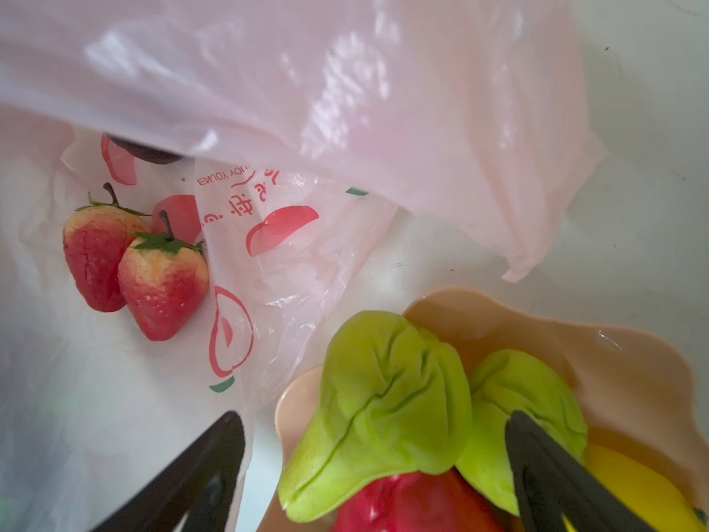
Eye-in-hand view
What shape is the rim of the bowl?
Wavy and scalloped
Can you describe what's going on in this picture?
A dark two-fingered gripper reaches down over a pale surface, near a peach-colored bowl holding green, red and yellow artificial-looking produce. To the left, two small red strawberry-like fruits with green tops lie on a translucent plastic bag printed with red and green designs. More of the crumpled bag fills the top of the view.
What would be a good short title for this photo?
Gripper over a bowl of fake produce
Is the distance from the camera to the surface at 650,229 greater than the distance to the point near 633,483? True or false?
True
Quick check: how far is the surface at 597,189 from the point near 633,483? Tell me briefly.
About 6.3 in apart.
